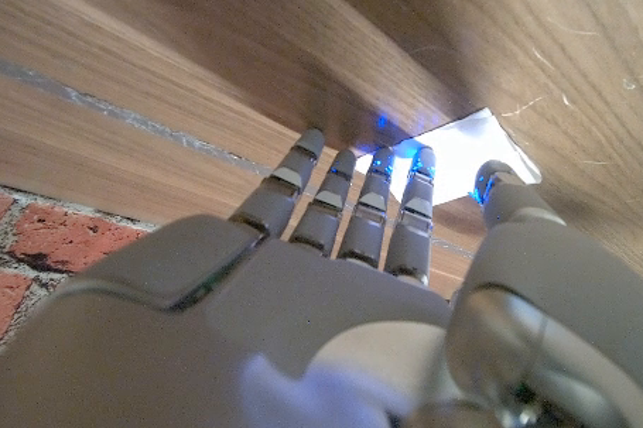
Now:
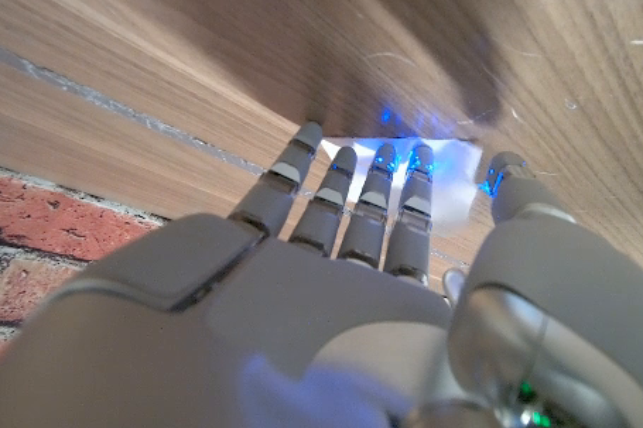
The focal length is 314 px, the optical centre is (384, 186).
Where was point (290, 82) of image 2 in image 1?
[327, 87]
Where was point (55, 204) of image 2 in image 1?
[95, 228]
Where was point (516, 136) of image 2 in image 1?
[565, 124]
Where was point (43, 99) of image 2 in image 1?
[84, 125]
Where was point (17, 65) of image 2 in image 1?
[61, 93]
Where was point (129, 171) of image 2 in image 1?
[163, 191]
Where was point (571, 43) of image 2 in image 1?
[635, 15]
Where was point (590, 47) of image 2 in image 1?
out of view
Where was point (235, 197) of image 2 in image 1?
hidden
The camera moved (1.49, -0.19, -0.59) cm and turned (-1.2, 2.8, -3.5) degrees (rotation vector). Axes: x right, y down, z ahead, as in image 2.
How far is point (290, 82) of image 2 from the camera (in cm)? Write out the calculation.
Same point in image 1: (327, 87)
Lens distortion: small, but non-square pixels can throw off triangulation
Depth by eye ~ 15.9 cm
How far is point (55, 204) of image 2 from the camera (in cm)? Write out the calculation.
Same point in image 1: (95, 228)
Lens distortion: small
Corrected for the turn = (95, 228) rotated by (1.2, -2.8, 3.5) degrees = (64, 204)
Shift in x = 64 - 55 = 9 px, too small to triangulate
Depth by eye ~ 35.6 cm
